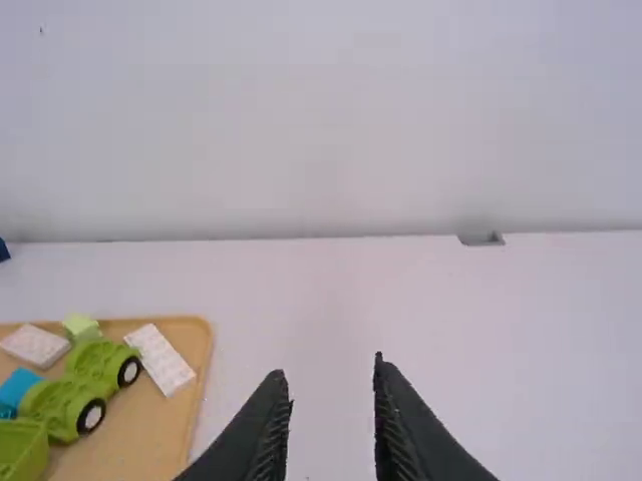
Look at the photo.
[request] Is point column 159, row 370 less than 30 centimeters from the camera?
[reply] no
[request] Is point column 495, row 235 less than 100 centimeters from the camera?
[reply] yes
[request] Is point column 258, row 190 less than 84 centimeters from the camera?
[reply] yes
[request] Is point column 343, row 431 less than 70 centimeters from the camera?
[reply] yes
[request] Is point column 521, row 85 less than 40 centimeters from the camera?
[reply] no
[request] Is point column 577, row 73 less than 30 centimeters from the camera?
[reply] no
